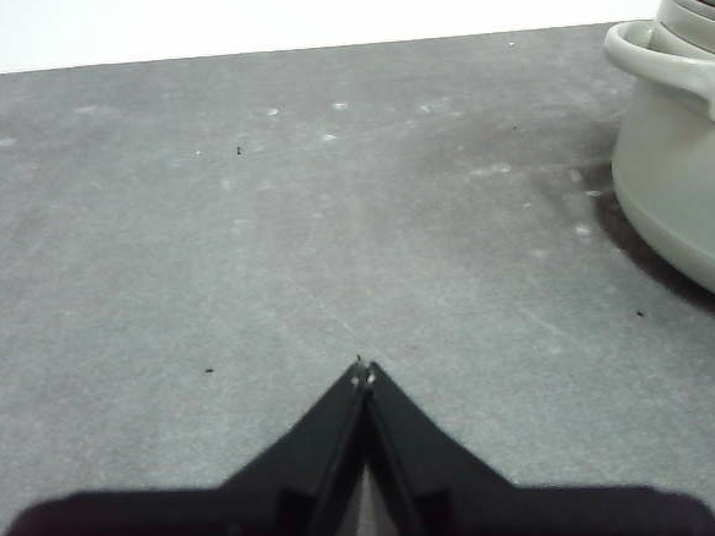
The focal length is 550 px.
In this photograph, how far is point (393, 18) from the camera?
691 mm

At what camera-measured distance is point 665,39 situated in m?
0.264

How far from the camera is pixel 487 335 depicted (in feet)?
0.917

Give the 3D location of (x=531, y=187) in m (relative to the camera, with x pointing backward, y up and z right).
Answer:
(-0.392, 0.057, 0.123)

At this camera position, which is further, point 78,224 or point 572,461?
point 78,224

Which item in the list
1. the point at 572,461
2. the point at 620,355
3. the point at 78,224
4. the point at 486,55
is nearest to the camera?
the point at 572,461

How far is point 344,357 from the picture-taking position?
27.3 cm

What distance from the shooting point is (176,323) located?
298 millimetres

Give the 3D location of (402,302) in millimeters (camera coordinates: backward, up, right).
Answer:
(-302, -19, 24)

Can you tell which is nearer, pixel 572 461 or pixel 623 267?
pixel 572 461

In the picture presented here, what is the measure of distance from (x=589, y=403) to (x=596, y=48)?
0.522 m

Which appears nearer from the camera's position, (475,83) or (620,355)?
(620,355)

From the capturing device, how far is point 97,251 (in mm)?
355

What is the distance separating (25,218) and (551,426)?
1.197ft

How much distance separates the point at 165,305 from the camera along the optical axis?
310 mm

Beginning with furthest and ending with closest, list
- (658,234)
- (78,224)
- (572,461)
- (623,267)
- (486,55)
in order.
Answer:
(486,55) → (78,224) → (623,267) → (658,234) → (572,461)

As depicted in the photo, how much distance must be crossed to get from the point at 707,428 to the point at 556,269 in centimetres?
11.5

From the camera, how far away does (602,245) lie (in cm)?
33.5

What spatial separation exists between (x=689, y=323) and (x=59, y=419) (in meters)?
0.304

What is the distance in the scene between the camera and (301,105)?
538 millimetres

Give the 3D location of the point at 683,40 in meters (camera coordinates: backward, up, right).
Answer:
(-0.254, 0.104, 0.149)

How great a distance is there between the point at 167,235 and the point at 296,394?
0.167 m

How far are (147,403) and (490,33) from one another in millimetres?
628
